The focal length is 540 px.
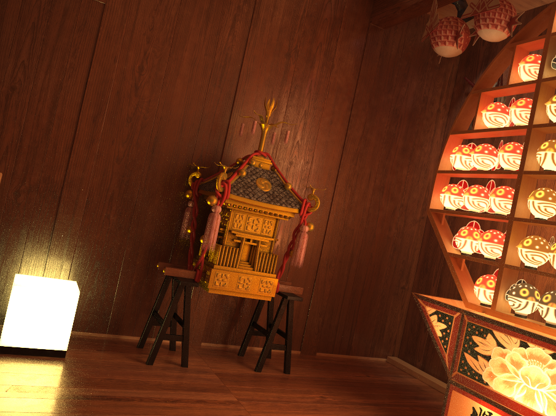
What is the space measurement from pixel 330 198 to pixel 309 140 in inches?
16.2

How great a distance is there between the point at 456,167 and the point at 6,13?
2447mm

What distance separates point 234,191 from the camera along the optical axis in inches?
110

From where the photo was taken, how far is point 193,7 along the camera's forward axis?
10.5 feet

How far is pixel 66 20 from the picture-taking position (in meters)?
2.96

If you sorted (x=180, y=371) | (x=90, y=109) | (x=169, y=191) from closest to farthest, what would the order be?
(x=180, y=371)
(x=90, y=109)
(x=169, y=191)

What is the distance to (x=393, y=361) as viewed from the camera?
3.81 meters

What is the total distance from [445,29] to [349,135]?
3.55 ft

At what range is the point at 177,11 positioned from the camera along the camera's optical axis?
3.17 meters

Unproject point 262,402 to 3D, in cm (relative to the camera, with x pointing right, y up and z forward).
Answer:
(-7, -91, 254)

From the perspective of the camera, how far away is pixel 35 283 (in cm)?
264

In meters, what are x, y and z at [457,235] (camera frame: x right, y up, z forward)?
(0.92, -0.14, 2.74)

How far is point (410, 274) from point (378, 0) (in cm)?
194

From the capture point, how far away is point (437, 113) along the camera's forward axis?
3940 millimetres

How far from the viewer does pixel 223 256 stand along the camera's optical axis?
2.87 m

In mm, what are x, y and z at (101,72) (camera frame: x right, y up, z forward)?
(-952, 736, 3028)

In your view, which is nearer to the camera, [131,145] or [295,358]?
[131,145]

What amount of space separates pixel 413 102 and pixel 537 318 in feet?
5.66

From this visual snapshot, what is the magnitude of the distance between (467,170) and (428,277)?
1120mm

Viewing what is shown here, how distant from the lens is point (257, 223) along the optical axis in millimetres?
2966

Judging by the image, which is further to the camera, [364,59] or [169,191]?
[364,59]

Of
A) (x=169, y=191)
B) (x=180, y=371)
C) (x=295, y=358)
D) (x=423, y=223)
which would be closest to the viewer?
(x=180, y=371)

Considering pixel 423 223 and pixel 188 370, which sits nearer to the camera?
pixel 188 370
